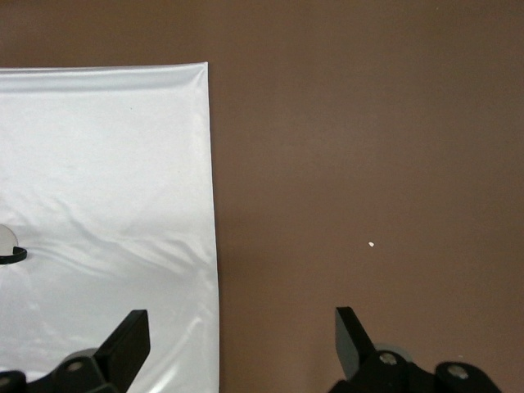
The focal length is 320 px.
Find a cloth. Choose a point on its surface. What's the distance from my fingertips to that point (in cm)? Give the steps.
Where the fingertips would meet: at (243, 313), depth ≈ 16.4 cm
Cloth: at (106, 186), depth ≈ 60.9 cm
Ahead = object depth − fingertip depth = 60.9 − 16.4 = 44.5 cm
Right of the fingertips ≈ -29.3 cm
Down from the fingertips ≈ -8.2 cm
Straight-line distance = √(ahead² + right² + down²) = √(44.5² + (-29.3)² + (-8.2)²) = 53.9 cm
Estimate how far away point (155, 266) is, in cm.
62.0
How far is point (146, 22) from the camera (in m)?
0.585
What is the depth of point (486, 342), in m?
0.627
